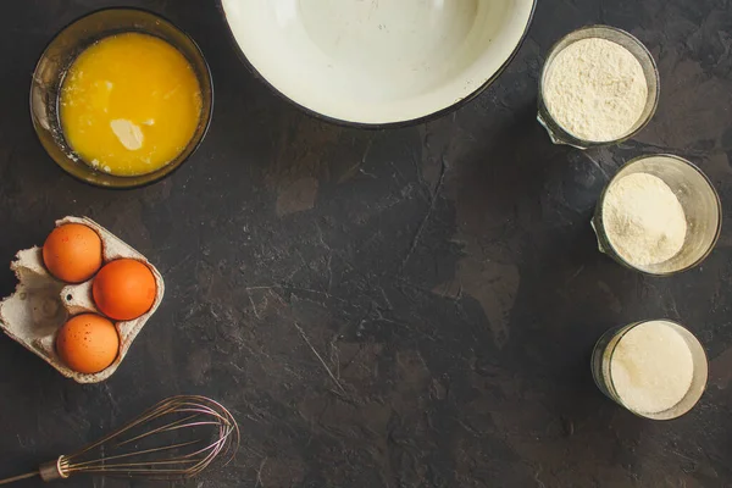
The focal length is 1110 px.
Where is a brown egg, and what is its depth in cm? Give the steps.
Pixel: (125, 289)
Edge pixels: (93, 294), (155, 283)
Span in the image = √((155 − 93)² + (294 − 283)²) = 63 px
Actual span ≈ 4.3 cm
Distance = focal length × actual span / span in the image = 1110 × 4.3 / 63 = 75.8 cm
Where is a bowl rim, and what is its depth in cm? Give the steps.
Pixel: (123, 177)
Edge pixels: (89, 11), (155, 182)
Span in the image = √((155 − 89)² + (182 − 11)²) = 183 px
Actual span ≈ 13.0 cm
Distance = focal length × actual span / span in the image = 1110 × 13.0 / 183 = 78.9 cm
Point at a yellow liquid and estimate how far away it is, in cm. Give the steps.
Pixel: (129, 104)
Edge pixels: (82, 159), (177, 50)
Span in the image = √((177 − 82)² + (159 − 50)²) = 145 px
Actual span ≈ 10.4 cm
Distance = focal length × actual span / span in the image = 1110 × 10.4 / 145 = 79.6 cm
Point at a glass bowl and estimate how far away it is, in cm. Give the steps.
Pixel: (65, 60)
Edge pixels: (43, 143), (177, 28)
Span in the image = √((177 − 43)² + (143 − 28)²) = 177 px
Actual span ≈ 12.7 cm
Distance = focal length × actual span / span in the image = 1110 × 12.7 / 177 = 79.6 cm
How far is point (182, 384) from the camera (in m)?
0.809
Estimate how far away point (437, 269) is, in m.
0.817
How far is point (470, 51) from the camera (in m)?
0.797
